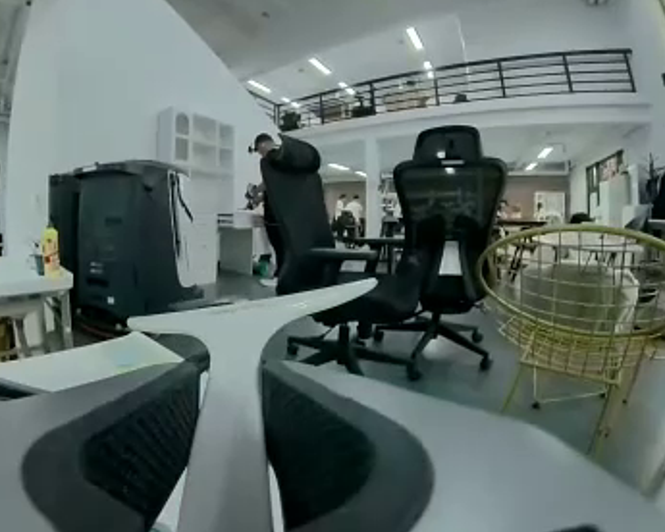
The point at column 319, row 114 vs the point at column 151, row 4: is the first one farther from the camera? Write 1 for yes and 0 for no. 1
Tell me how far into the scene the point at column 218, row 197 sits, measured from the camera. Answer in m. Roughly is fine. 3.1
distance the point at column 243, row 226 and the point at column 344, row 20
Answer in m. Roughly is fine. 5.0
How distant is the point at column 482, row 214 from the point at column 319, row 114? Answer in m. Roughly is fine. 5.7
